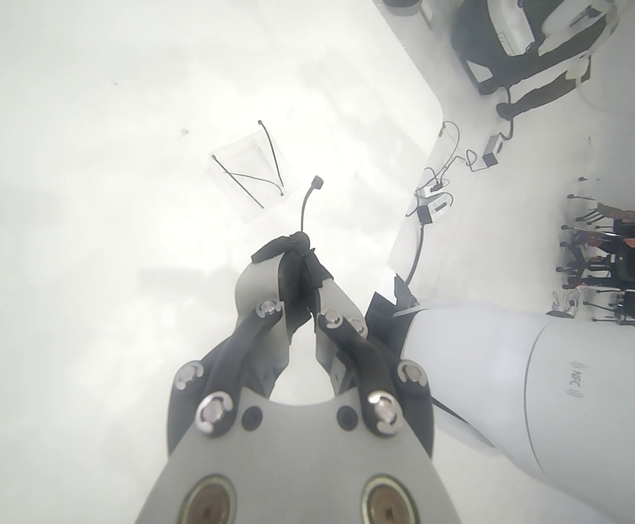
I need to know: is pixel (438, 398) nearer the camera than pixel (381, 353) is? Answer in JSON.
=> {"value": false}
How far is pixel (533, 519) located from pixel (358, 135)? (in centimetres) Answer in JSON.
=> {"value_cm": 387.3}
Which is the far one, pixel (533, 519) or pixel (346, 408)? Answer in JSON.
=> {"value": "pixel (533, 519)"}
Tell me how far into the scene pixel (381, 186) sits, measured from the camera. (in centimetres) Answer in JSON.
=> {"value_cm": 46.3}
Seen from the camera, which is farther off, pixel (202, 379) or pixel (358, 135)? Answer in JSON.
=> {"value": "pixel (358, 135)"}
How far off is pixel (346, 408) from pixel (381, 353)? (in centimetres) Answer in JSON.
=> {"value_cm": 2.6}
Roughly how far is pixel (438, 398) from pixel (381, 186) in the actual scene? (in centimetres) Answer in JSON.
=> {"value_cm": 39.0}
